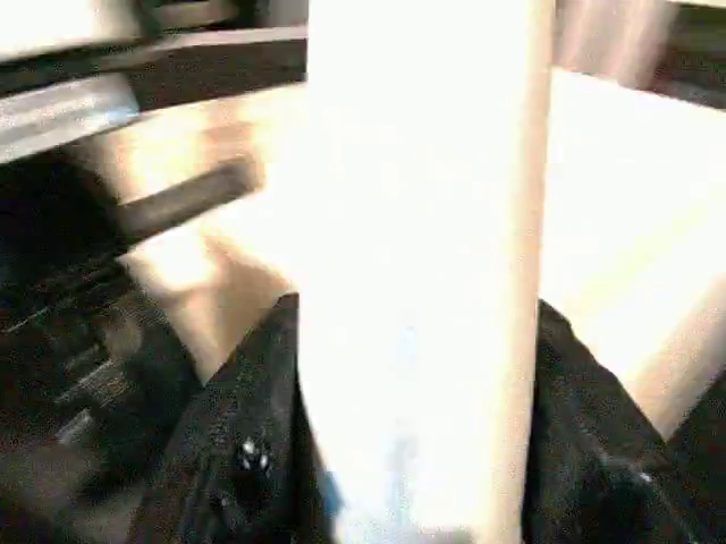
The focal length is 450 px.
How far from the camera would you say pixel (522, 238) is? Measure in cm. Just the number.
6.9

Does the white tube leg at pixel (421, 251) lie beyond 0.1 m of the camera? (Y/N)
N

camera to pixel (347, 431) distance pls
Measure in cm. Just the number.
6.9

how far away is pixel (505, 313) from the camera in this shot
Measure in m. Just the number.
0.067

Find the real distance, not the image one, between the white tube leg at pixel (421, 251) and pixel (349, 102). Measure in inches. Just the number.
1.0

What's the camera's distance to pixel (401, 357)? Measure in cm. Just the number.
6.5

